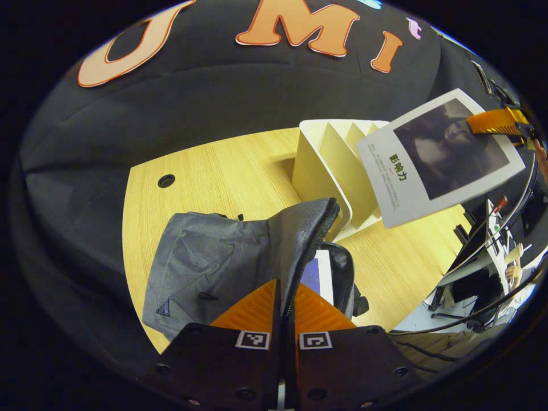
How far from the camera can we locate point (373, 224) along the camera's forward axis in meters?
0.41

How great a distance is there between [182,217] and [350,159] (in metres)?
0.38

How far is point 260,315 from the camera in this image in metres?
0.09

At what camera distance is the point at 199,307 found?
25.0cm

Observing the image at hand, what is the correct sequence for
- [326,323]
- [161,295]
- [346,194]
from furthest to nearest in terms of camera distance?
[346,194] > [161,295] > [326,323]

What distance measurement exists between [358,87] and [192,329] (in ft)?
2.87

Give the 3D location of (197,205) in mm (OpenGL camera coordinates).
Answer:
(-195, 0, -438)

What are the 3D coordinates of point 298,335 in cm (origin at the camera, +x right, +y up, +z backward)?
(1.1, -7.1, -6.7)

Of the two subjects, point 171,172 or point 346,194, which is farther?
point 171,172

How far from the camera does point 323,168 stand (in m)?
0.32

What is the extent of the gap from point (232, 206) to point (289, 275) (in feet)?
1.14

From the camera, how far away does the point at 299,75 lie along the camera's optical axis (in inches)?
17.13

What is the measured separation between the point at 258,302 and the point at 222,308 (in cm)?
22.0

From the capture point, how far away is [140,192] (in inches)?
18.05

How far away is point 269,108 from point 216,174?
31.7cm

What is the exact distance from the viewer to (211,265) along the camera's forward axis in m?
0.31

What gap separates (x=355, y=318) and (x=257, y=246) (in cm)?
26.6

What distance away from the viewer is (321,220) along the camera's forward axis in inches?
5.08

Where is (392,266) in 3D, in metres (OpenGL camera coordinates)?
(0.277, -0.163, -0.340)

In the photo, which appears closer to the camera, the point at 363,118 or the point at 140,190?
the point at 140,190

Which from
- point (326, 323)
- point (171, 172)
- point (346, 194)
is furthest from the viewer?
point (171, 172)

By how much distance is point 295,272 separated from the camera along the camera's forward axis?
117mm

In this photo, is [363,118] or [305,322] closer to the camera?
[305,322]
